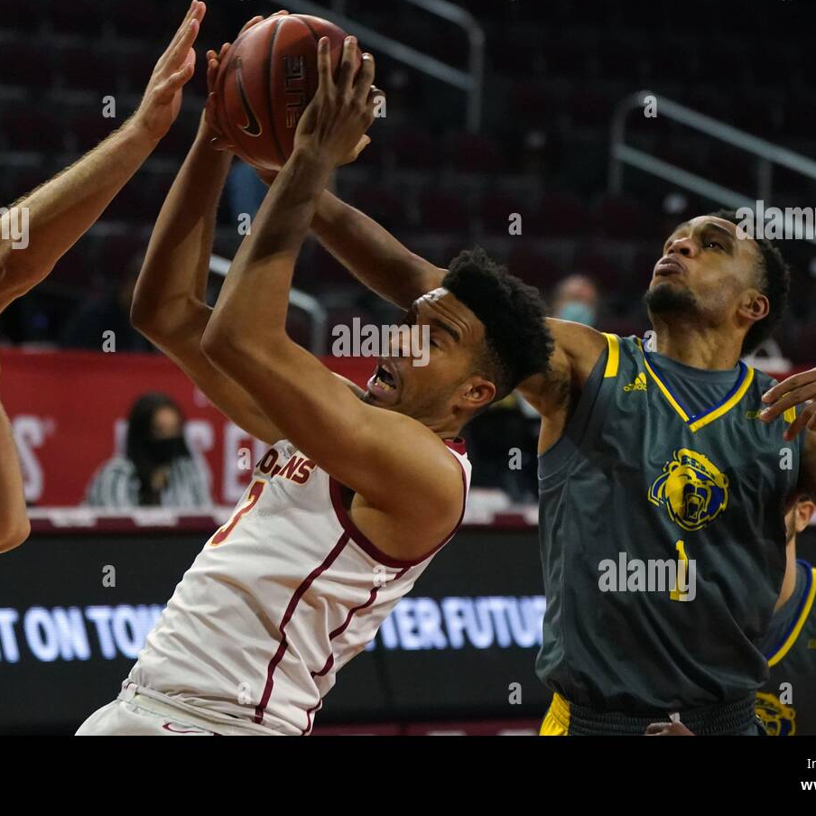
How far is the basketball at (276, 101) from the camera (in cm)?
355.9
